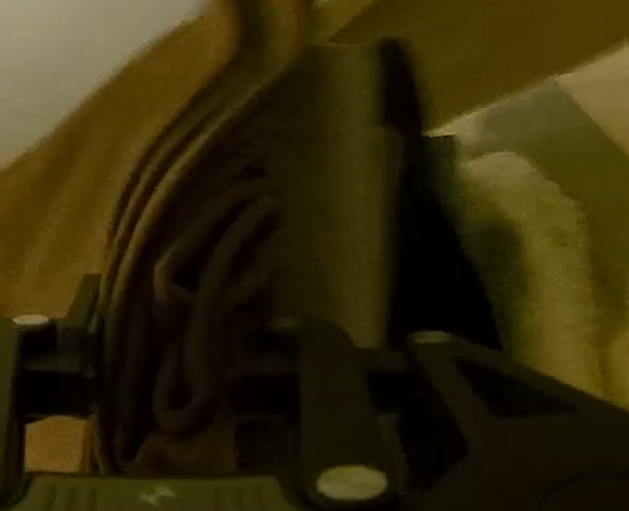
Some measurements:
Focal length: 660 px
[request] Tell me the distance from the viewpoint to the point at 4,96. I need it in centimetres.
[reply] about 161.8 cm
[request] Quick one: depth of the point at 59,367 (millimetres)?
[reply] about 92 mm
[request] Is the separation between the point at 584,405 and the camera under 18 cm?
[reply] yes
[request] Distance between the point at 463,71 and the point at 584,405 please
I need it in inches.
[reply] about 48.2 in
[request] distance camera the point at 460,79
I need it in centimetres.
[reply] about 122.1 cm
